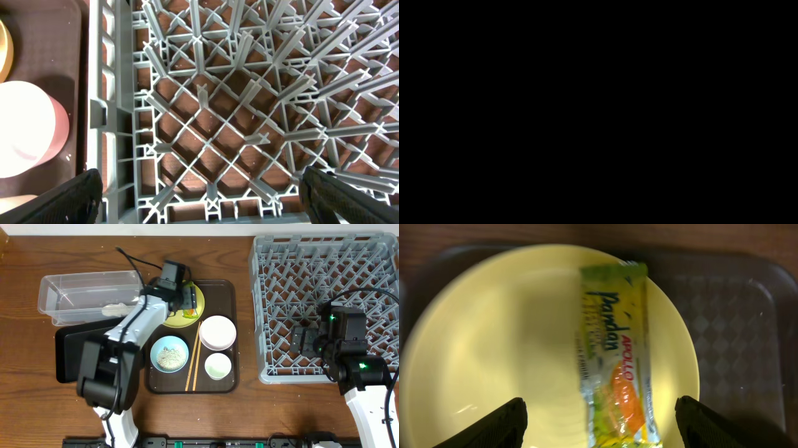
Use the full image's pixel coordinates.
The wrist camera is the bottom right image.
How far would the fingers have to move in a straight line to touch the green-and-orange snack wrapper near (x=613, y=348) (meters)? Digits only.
0.046
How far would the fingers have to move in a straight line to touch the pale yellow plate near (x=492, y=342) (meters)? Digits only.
0.090
